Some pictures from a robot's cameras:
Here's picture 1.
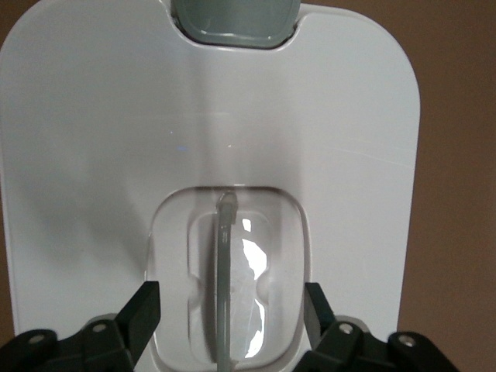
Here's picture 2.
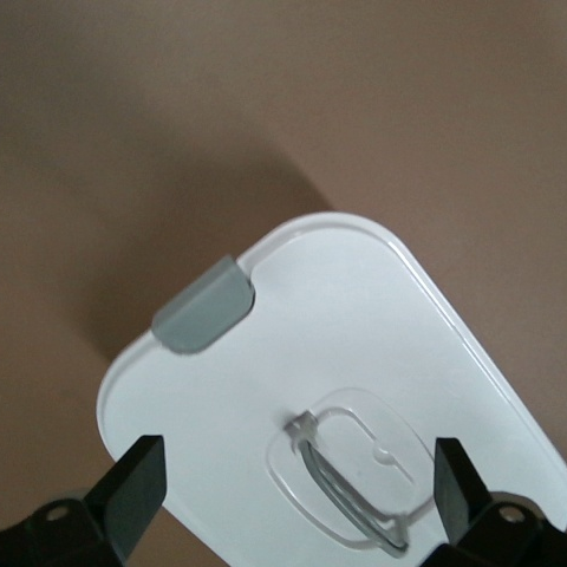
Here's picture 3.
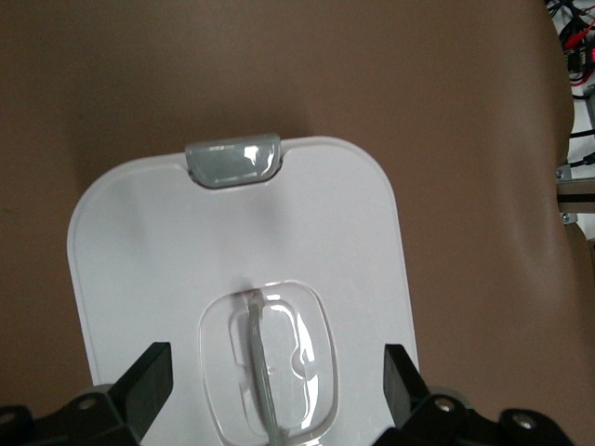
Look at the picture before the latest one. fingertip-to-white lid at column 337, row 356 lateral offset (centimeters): 1.6 to the right
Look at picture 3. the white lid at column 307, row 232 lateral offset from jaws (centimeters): 1.5 to the right
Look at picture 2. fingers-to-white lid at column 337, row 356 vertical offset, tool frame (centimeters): 0.8 up
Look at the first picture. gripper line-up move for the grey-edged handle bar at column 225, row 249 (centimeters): 0.4 to the left, 2.8 up
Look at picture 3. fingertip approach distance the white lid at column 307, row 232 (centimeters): 10.4
